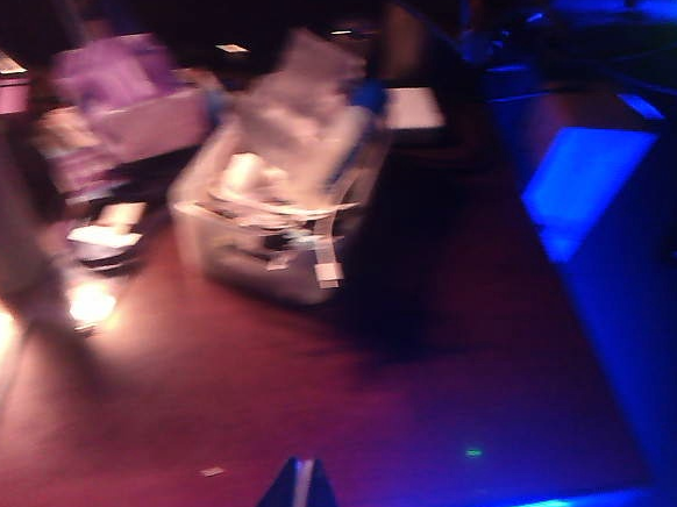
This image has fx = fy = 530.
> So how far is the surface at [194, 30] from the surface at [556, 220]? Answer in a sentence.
From the surface at [194, 30] to the surface at [556, 220] it is 588 millimetres.
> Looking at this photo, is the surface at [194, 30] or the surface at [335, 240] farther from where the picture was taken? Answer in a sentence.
Of the surface at [194, 30] and the surface at [335, 240], the more remote from the camera is the surface at [194, 30].
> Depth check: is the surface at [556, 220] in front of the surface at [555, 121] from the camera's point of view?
no
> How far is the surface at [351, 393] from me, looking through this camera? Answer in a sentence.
The surface at [351, 393] has a depth from the camera of 447 millimetres.
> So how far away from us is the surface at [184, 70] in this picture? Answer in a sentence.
The estimated depth of the surface at [184, 70] from the camera is 687 millimetres.
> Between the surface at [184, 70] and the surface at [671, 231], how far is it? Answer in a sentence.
A string stretched from the surface at [671, 231] to the surface at [184, 70] would measure 1675 millimetres.
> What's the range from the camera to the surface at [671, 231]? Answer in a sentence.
By my estimate, the surface at [671, 231] is 1728 millimetres from the camera.
